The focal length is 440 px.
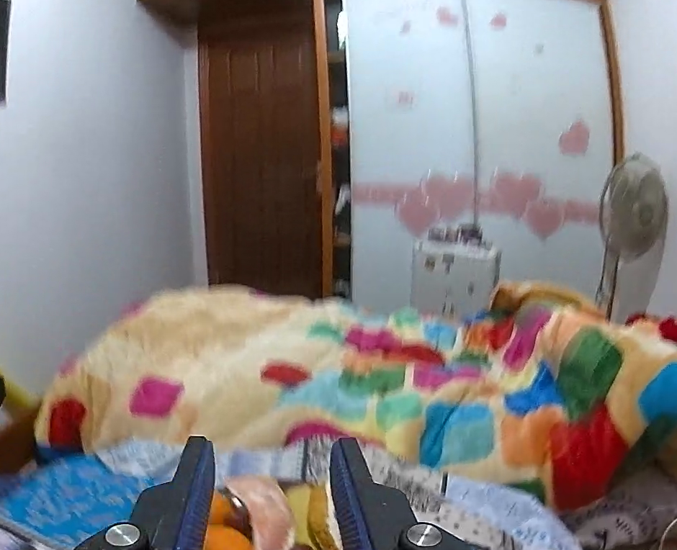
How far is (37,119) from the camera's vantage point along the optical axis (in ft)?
4.603

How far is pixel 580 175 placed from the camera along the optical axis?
77.36 inches

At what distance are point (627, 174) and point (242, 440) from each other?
5.617ft

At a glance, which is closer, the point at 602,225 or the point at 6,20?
the point at 6,20

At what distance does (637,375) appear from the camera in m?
0.548

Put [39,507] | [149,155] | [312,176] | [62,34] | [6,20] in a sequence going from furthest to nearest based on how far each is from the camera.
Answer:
[312,176]
[149,155]
[62,34]
[6,20]
[39,507]

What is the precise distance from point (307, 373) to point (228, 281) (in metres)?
2.242

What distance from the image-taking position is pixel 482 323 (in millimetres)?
1184

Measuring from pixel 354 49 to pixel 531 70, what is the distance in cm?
88.3

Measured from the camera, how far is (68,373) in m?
0.771

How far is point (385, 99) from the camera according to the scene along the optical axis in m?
2.072

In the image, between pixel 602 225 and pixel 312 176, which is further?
pixel 312 176

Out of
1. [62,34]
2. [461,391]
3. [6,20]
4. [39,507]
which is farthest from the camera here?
[62,34]

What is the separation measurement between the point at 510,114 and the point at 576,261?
2.546 feet

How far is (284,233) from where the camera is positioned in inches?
111.29

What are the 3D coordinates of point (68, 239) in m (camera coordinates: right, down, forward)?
(-1.128, -0.188, 1.641)

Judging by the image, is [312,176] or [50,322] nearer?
[50,322]

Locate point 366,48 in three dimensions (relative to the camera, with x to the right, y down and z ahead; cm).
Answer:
(17.5, -113.8, 203.3)

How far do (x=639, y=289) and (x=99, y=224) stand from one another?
100.23 inches

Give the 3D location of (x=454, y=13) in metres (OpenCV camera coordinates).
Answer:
(0.623, -1.327, 1.919)

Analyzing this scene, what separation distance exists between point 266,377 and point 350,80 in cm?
177.1

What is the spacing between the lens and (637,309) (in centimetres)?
176.4

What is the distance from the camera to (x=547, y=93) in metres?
1.923
